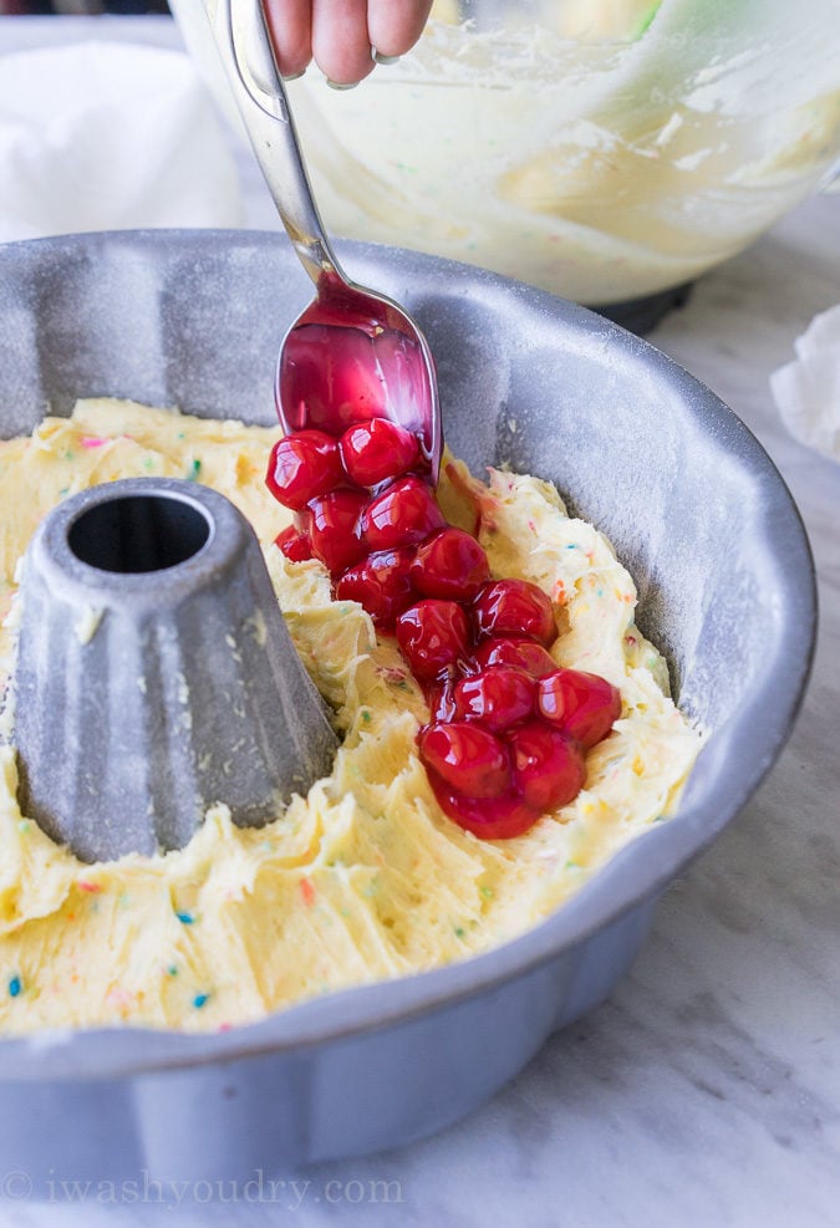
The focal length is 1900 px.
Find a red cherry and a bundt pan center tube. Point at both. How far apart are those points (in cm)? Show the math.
Red cherry: at (485, 811), depth ≈ 38.4 cm
Bundt pan center tube: at (156, 672), depth ≈ 36.2 cm
Gap in the image plane ≈ 7.0 cm
Depth gap = 38.4 - 36.2 = 2.2 cm
Total distance = √(gap in the image plane² + depth gap²) = √(7.0² + 2.2²) = 7.3 cm
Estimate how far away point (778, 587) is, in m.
0.361
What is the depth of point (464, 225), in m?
0.512
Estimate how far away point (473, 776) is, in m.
0.381
